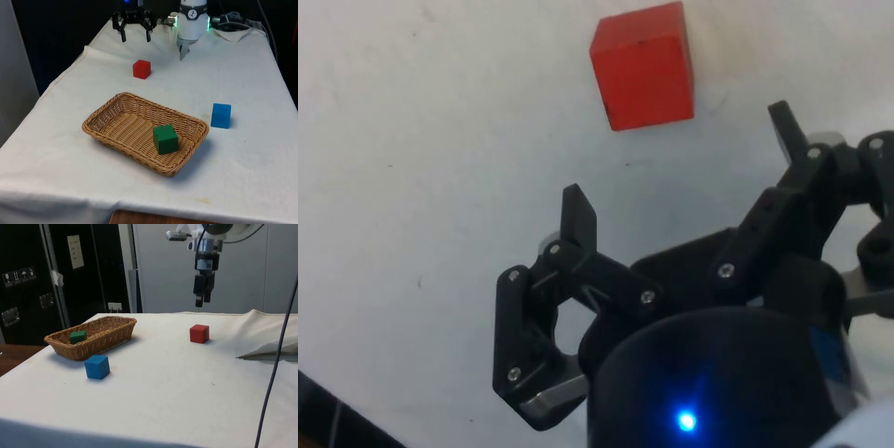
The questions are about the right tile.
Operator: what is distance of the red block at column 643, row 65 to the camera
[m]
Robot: 0.301 m
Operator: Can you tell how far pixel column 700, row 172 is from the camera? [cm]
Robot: 39.7 cm
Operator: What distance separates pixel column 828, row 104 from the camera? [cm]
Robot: 35.5 cm
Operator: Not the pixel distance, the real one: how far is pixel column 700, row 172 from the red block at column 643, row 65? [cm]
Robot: 11.7 cm
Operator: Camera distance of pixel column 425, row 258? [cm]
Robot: 48.4 cm
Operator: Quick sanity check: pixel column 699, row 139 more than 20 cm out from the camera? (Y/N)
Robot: Y
